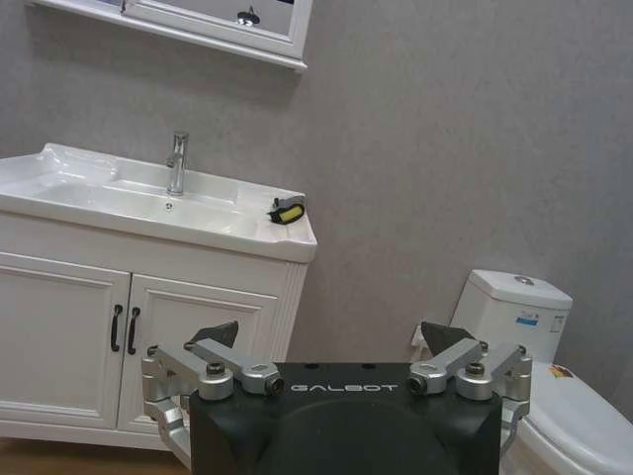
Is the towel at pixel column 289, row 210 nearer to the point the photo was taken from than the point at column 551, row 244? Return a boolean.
True
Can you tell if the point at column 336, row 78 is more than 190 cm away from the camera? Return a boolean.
False
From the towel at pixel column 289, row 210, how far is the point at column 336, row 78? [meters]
Approximately 0.454 m.
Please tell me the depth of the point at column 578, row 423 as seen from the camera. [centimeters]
I'd estimate 107.0 cm.
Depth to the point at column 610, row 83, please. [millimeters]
Its depth is about 1294 mm.
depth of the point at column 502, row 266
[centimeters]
I'd estimate 146.3 cm.
